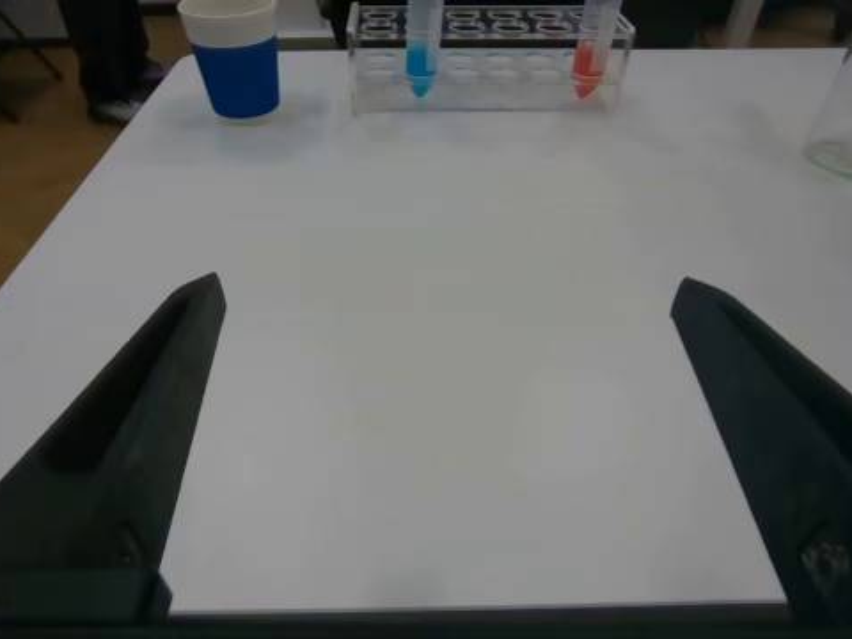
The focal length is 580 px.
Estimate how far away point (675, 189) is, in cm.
42.4
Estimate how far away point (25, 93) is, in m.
2.304
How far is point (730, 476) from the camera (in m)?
0.251
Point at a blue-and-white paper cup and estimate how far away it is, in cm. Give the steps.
Location: (229, 25)
Endpoints: (197, 60), (276, 60)
Apparent size = 276 - 197 = 79 px
Physical size ~ 6.2 cm
Depth = focal length * physical size / apparent size = 580 * 6.2 / 79 = 45.5 cm
